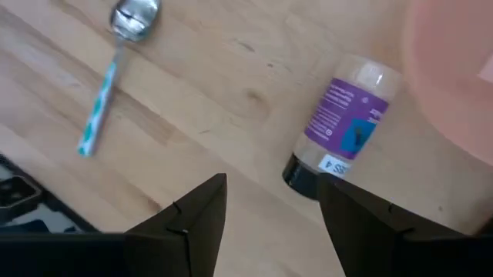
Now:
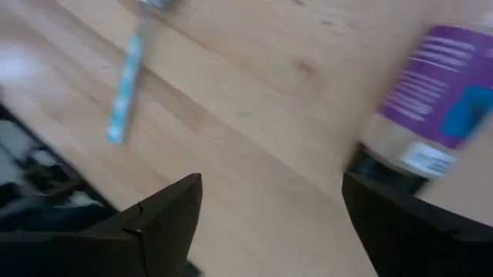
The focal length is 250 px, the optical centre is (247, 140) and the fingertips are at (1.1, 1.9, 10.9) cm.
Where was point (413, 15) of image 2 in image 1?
[325, 67]
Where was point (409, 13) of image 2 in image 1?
[323, 66]
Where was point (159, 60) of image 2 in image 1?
[133, 84]
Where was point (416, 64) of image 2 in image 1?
[325, 102]
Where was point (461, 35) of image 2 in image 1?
[348, 86]
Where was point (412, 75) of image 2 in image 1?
[323, 109]
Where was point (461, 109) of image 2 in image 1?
[349, 133]
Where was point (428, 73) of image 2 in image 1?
[331, 109]
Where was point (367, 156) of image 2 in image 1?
[298, 164]
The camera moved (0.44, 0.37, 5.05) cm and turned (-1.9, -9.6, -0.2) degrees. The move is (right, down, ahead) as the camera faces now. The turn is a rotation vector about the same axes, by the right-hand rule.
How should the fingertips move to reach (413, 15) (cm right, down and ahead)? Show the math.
Match in image 1: (325, 67)
Lens distortion: small
Without the rotation = (325, 67) rotated by (1.9, 9.6, 0.2) degrees = (375, 53)
Parallax in x = 375 - 413 = -38 px
Pixels from centre = 375 - 247 = 128 px
Depth = (focal length · move right - pixels from centre · move ahead) / parallax = (250 · 0.44 - 128 · 5.05) / (-38) = (110 - 646.4) / (-38) = -536.4 / (-38) = 14.1 cm
Right of the camera ≈ 9.5 cm
Down from the camera ≈ -7.2 cm
From the fingertips = (right, down, depth) - fingertips = (9.5, -7.2, 14.1) - (1.1, 1.9, 10.9) = (8.4, -9.1, 3.2) cm
Between the fingers? no
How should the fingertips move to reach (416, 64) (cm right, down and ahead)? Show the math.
Match in image 1: (325, 102)
Lens distortion: small
Without the rotation = (325, 102) rotated by (1.9, 9.6, 0.2) degrees = (375, 91)
Parallax in x = 375 - 416 = -41 px
Pixels from centre = 375 - 247 = 128 px
Depth = (focal length · move right - pixels from centre · move ahead) / parallax = (250 · 0.44 - 128 · 5.05) / (-41) = (110 - 646.4) / (-41) = -536.4 / (-41) = 13.1 cm
Right of the camera ≈ 9.0 cm
Down from the camera ≈ -4.1 cm
From the fingertips = (right, down, depth) - fingertips = (9.0, -4.1, 13.1) - (1.1, 1.9, 10.9) = (7.9, -6.0, 2.2) cm
Between the fingers? no
